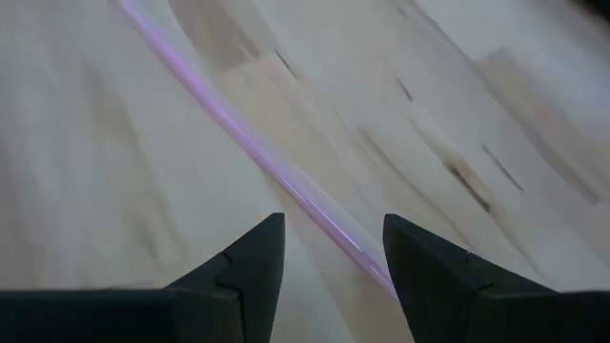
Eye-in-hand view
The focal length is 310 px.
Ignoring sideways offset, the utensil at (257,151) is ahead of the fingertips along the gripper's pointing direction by 41 millimetres.
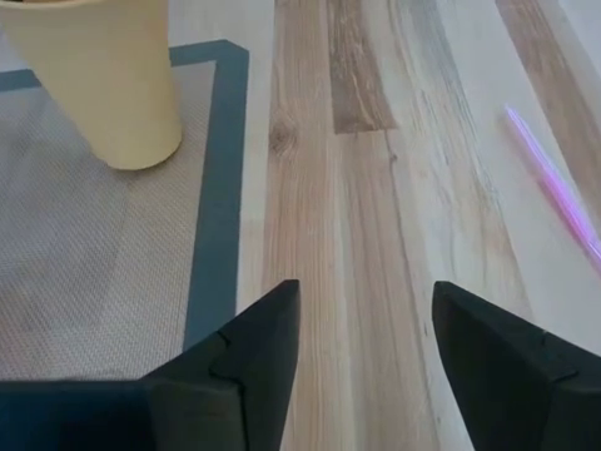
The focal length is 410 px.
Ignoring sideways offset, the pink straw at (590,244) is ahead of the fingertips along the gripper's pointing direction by 91 millimetres.
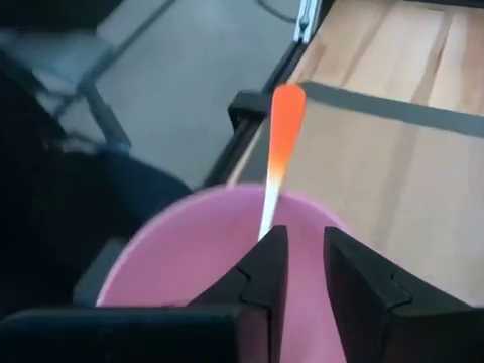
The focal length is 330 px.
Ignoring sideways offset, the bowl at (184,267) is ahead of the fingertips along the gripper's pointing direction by 88 millimetres.
